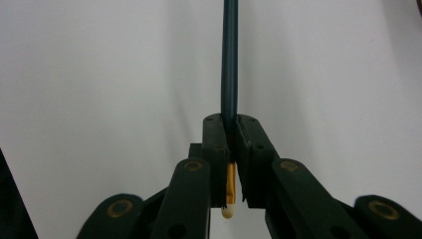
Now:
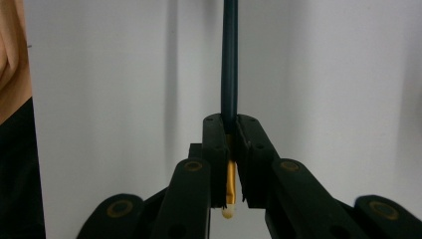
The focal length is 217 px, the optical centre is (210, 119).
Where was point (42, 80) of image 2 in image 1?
out of view
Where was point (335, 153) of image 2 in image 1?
[323, 76]
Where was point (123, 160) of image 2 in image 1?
[94, 145]
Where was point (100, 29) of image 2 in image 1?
[27, 16]
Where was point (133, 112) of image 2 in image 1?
[89, 91]
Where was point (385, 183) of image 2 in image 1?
[392, 94]
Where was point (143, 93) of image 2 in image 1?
[93, 69]
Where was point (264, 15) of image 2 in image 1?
out of view
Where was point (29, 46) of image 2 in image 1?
out of view
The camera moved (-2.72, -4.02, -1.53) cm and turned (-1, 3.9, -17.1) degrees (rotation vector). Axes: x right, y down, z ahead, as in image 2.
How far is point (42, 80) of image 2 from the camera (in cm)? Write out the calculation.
Match in image 1: out of view, so can't triangulate
Estimated depth ~ 14.1 cm
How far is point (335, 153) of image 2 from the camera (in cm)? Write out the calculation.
Match in image 1: (323, 76)
Lens distortion: small
Corrected for the turn = (323, 76) rotated by (1, -3.9, 17.1) degrees = (313, 106)
Disparity in y = 106 - 153 = -47 px
Pixels from centre = 106 - 119 = -13 px
Depth = (focal length * move down - pixels from centre * move ahead) / disparity = (217 * (-4.02) - (-13) * (-1.53)) / (-47) = (-872.34 - 19.89) / (-47) = -892.23 / (-47) = 19.0 cm
